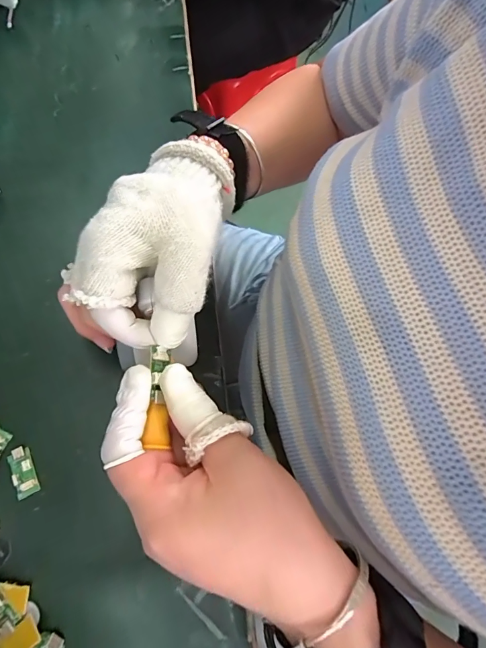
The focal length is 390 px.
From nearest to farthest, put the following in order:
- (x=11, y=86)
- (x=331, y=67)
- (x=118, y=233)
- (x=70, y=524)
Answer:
(x=118, y=233) → (x=70, y=524) → (x=331, y=67) → (x=11, y=86)

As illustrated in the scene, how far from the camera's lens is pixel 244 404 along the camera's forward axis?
38.4cm

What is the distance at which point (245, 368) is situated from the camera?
1.285 ft

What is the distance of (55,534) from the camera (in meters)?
0.267

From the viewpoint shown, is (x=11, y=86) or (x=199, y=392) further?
(x=11, y=86)

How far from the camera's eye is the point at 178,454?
23.0cm

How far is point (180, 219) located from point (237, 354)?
219 millimetres

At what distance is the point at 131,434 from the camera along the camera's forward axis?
19.4 cm

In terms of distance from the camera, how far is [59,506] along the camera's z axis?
27.4 centimetres

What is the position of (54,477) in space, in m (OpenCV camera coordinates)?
(-0.141, 0.108, 0.280)

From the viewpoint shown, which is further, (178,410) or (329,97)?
(329,97)

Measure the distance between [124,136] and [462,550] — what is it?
0.420 m

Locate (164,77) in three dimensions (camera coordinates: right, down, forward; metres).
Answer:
(-0.093, -0.285, 0.398)

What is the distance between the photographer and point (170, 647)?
268mm

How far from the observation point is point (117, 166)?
388 millimetres

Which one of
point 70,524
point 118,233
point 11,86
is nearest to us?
point 118,233

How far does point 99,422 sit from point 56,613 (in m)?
0.115

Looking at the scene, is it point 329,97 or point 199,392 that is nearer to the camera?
point 199,392

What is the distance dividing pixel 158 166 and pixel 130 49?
0.978ft

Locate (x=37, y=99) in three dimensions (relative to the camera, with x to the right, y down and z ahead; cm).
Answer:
(-23.0, -25.0, 36.6)

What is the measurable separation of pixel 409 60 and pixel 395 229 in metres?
0.103

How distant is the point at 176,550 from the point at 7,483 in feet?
0.541

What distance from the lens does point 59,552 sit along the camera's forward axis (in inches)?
10.40
